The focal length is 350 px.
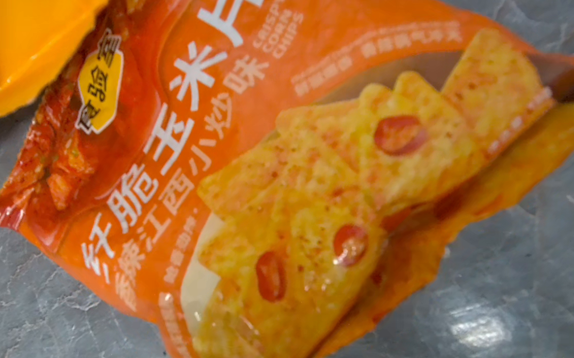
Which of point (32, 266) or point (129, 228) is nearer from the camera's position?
point (129, 228)

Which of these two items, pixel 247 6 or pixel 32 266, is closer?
pixel 247 6

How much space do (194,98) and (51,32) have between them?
41 millimetres

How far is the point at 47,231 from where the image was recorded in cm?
11.4

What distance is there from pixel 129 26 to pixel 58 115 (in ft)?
0.138

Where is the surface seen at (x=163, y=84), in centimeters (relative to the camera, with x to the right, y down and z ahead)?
(-3.7, -2.6, 10.4)

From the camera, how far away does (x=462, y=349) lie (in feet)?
0.372

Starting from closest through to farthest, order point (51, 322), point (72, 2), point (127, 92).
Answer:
point (72, 2), point (127, 92), point (51, 322)

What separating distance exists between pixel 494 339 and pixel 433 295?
2.1 cm

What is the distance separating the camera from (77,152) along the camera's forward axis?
0.115 metres

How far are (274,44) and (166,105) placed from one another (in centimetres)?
3.6

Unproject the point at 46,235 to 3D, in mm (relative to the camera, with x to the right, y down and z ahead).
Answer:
(-87, 19, 113)

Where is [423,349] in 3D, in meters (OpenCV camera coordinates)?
(0.043, 0.052, 0.115)

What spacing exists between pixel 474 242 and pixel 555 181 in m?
0.026

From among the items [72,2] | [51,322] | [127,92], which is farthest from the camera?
[51,322]

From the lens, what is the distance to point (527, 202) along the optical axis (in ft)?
0.372

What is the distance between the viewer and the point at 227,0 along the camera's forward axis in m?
0.098

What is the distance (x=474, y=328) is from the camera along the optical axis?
4.46 inches

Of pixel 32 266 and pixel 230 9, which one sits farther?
pixel 32 266

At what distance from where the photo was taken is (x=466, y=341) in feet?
0.372

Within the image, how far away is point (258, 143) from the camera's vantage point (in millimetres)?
88

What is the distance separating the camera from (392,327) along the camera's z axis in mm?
116
